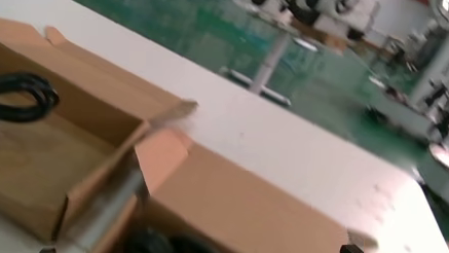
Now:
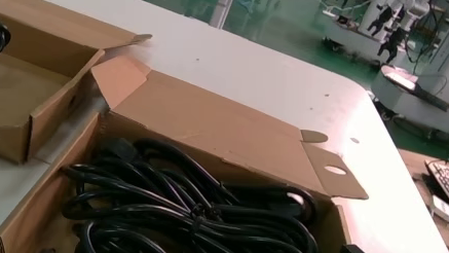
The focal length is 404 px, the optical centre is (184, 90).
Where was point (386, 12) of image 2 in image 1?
[440, 91]
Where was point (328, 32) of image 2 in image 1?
[373, 101]
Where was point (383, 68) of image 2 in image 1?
[432, 147]
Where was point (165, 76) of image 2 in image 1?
[208, 151]
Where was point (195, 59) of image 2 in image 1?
[239, 132]
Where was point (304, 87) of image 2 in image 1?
[352, 176]
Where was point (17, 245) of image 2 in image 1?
out of view
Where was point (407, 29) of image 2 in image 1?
out of view
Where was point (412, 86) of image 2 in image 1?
out of view
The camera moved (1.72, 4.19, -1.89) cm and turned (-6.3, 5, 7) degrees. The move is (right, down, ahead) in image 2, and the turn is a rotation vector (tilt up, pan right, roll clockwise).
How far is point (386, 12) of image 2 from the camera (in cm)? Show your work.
Match in image 1: (440, 91)
Lens distortion: small
Without the rotation = (440, 91) rotated by (6.3, -5, -7) degrees = (391, 20)
Parallax in y = 20 - 12 = 8 px, too small to triangulate
Estimated depth: about 239.3 cm
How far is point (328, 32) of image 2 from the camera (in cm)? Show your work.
Match in image 1: (373, 101)
Lens distortion: small
Without the rotation = (373, 101) rotated by (6.3, -5, -7) degrees = (330, 37)
Parallax in y = 37 - 32 = 5 px, too small to triangulate
Estimated depth: about 311.2 cm
